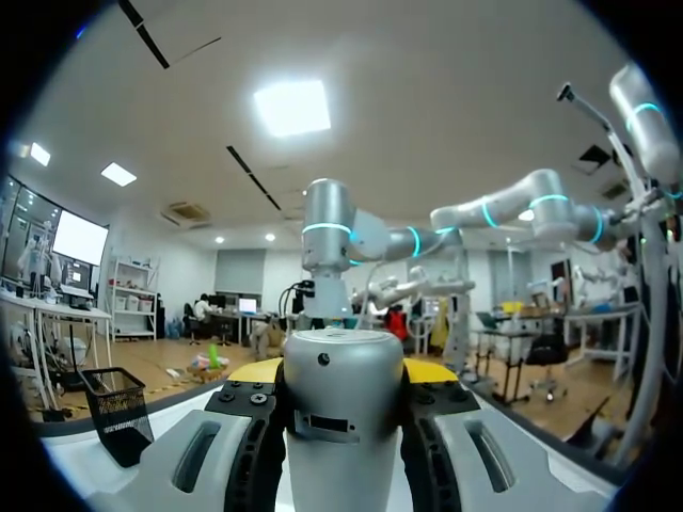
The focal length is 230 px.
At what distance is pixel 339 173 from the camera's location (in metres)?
2.751

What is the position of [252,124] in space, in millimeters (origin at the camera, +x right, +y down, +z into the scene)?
(-938, -1389, 1794)

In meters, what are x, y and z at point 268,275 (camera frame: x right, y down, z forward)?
(-1.812, 0.275, 5.014)

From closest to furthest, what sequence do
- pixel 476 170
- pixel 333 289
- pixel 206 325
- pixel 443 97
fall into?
pixel 333 289
pixel 443 97
pixel 476 170
pixel 206 325

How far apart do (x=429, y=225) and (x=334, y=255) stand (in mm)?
4135

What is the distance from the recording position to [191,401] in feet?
0.988

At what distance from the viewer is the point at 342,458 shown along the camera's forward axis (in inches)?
2.56

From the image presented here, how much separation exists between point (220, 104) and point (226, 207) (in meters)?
2.327

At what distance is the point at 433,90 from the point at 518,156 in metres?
1.457

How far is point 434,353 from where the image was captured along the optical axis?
4.171 m

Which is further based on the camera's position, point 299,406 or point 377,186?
point 377,186

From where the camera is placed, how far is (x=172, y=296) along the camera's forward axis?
4.039 meters

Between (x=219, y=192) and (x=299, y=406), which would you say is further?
(x=219, y=192)

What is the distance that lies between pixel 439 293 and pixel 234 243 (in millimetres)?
4789

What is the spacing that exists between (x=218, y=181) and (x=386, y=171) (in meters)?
2.351

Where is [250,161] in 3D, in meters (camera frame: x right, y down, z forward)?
(-1.177, -1.248, 2.379)

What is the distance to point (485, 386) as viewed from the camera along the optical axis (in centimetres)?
147.2

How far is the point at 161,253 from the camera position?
12.516 ft

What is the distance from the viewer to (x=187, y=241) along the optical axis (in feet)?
15.010

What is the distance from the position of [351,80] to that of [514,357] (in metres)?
2.842

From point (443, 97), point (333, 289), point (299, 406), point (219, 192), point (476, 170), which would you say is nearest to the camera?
point (299, 406)

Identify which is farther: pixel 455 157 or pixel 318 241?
pixel 455 157

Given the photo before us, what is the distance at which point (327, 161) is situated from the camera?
250.8cm
